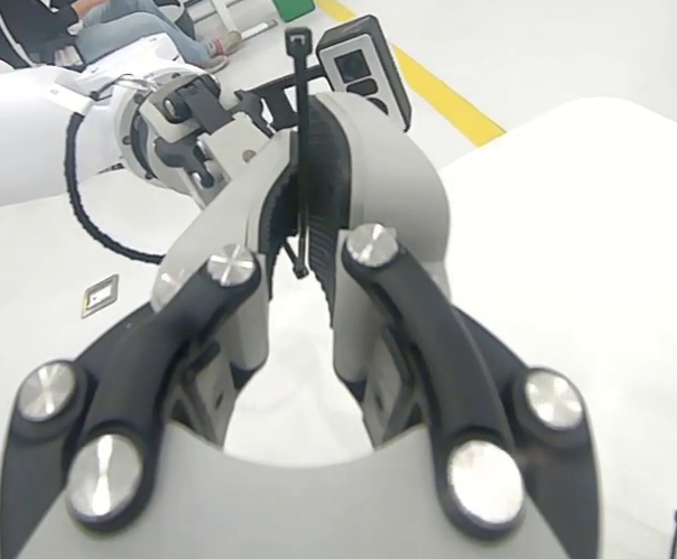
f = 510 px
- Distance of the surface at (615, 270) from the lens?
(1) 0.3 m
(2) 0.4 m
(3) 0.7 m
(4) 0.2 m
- 2
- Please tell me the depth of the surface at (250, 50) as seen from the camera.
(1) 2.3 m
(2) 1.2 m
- 1
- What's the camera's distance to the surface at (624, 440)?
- 0.4 m
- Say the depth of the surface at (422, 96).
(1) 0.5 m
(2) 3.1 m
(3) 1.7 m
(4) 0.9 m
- 3
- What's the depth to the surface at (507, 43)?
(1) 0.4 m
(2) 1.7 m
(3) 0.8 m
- 2
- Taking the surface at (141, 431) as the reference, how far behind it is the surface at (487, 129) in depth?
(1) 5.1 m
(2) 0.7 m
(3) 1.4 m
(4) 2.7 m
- 3
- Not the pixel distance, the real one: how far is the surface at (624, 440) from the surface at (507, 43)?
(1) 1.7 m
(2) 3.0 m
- 1
